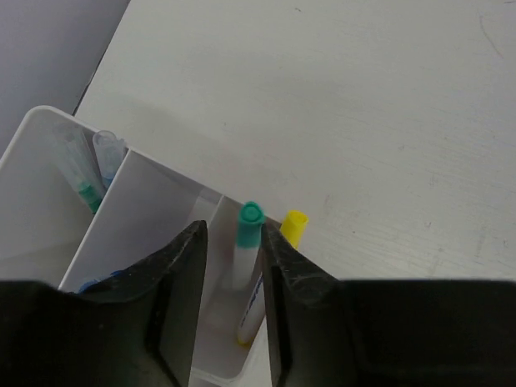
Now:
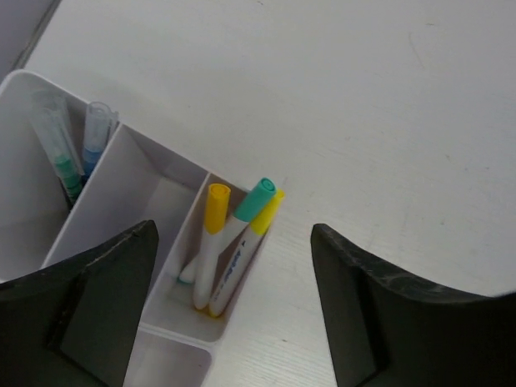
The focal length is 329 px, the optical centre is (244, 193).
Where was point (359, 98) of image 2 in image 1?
[415, 101]
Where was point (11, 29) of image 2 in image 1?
[76, 68]
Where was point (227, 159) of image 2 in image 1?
[263, 177]
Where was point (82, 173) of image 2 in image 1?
hidden
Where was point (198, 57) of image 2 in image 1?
[235, 74]
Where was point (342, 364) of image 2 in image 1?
on the gripper
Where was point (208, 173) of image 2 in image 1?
[222, 195]
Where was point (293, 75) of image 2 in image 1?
[335, 82]
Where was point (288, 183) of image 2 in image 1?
[331, 200]
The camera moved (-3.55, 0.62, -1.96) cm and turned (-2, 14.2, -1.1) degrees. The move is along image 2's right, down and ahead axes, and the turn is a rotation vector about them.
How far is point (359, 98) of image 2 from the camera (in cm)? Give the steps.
In image 1: (415, 101)
Lens distortion: small
With the camera's turn undone = (415, 101) rotated by (2, -14.2, 1.1) degrees = (324, 100)
Parallax in x = 324 - 359 = -35 px
Pixels from centre = 324 - 244 = 80 px
Depth = (focal length * move right - pixels from centre * move ahead) / parallax = (329 * (-3.55) - 80 * (-1.96)) / (-35) = (-1167.95 - (-156.8)) / (-35) = -1011.15 / (-35) = 28.9 cm
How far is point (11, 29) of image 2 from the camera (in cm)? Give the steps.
In image 1: (76, 68)
Lens distortion: small
With the camera's turn undone = (76, 68) rotated by (2, -14.2, 1.1) degrees = (-45, 25)
Parallax in x = -45 - 11 = -56 px
Pixels from centre = -45 - 244 = -289 px
Depth = (focal length * move right - pixels from centre * move ahead) / parallax = (329 * (-3.55) - (-289) * (-1.96)) / (-56) = (-1167.95 - 566.44) / (-56) = -1734.39 / (-56) = 31.0 cm
